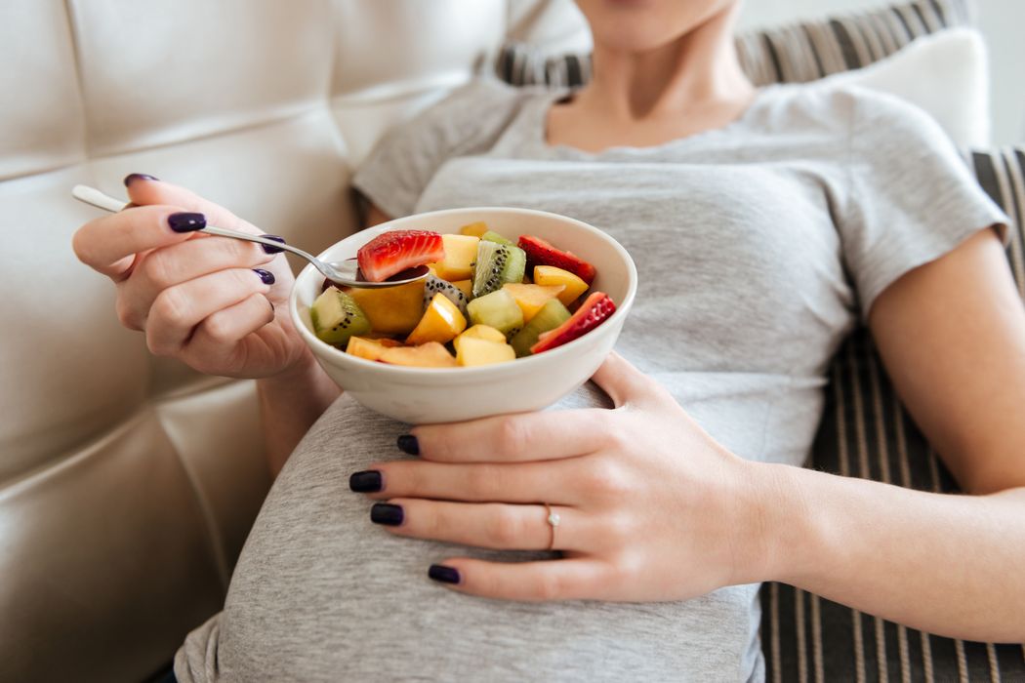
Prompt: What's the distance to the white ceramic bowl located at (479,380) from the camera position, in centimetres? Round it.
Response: I'd estimate 36 centimetres.

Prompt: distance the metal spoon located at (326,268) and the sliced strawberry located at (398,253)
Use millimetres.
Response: Just about 40 millimetres.

